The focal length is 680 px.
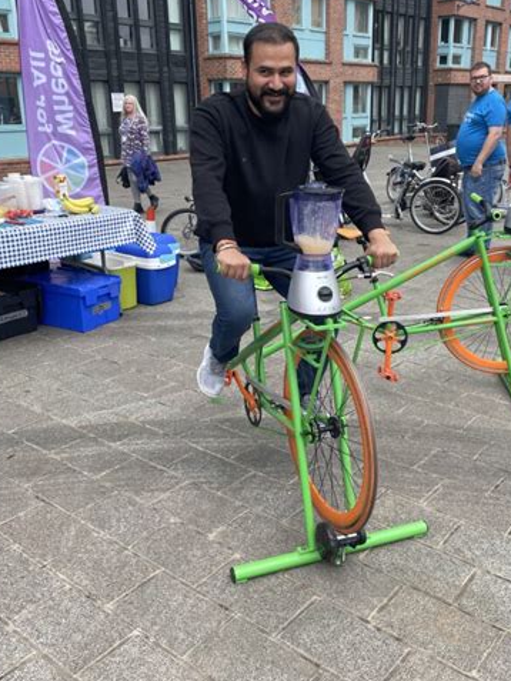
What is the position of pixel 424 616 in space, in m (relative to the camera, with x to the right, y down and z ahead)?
(0.62, 1.01, 2.47)

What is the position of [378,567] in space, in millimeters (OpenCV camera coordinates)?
(504, 927, 2743)

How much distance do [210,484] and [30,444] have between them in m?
1.15

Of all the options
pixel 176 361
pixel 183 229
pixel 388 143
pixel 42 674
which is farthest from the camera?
pixel 388 143

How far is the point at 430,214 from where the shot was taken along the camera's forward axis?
10.6 meters

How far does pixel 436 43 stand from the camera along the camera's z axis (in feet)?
113

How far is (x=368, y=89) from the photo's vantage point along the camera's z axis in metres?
29.4

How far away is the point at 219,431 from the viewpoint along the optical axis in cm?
396

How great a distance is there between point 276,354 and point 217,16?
22073mm

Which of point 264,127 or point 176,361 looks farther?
point 176,361

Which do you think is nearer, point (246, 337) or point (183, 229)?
point (246, 337)

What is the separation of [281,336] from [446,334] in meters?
1.62

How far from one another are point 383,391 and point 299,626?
2.29 m

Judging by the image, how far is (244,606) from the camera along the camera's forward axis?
2.54 metres

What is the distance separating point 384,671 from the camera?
2.22 meters

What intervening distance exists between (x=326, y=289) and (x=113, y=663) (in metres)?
1.51

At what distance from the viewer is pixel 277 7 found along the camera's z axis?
24.5 m

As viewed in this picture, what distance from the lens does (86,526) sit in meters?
3.07

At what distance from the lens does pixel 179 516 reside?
10.3 feet

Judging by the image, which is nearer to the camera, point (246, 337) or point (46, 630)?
point (46, 630)

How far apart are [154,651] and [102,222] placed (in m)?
4.07

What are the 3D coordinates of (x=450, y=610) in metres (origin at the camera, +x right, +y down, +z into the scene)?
(0.73, 1.01, 2.50)

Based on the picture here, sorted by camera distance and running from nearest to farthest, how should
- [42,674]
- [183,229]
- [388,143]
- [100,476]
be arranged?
[42,674] < [100,476] < [183,229] < [388,143]
